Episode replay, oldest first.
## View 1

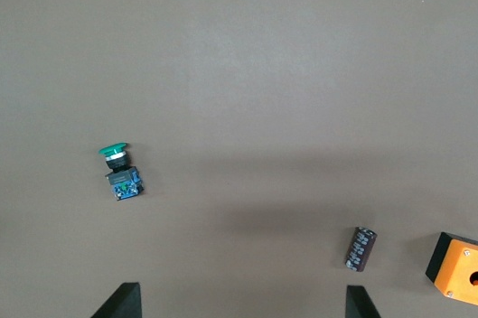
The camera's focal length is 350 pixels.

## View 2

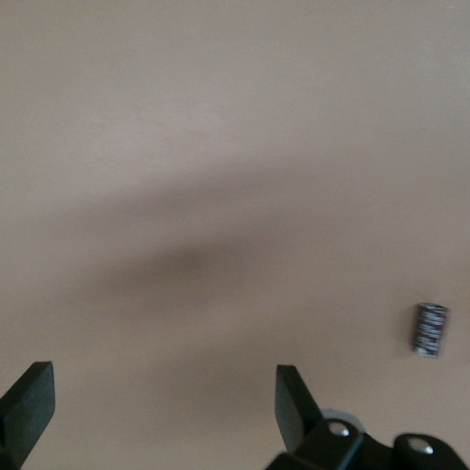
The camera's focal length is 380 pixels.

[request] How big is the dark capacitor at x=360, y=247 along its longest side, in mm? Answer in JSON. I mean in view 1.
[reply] {"result_mm": 65}
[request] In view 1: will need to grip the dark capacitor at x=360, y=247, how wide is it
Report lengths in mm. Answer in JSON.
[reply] {"result_mm": 32}
